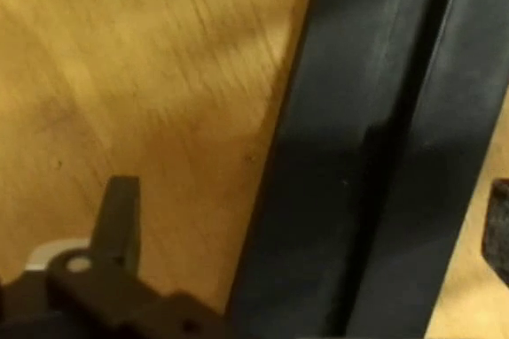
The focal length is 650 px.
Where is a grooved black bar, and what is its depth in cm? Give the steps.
Position in the image: (424, 200)
Edge pixels: (405, 133), (482, 159)
Size in pixels = sqrt((482 - 405)**2 + (159 - 133)**2) = 81 px
True size ~ 2.6 cm
Depth = focal length * true size / size in pixels = 650 * 2.6 / 81 = 20.9 cm
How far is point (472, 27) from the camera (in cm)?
19.1
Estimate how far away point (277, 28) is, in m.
0.21
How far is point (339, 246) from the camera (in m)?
0.21
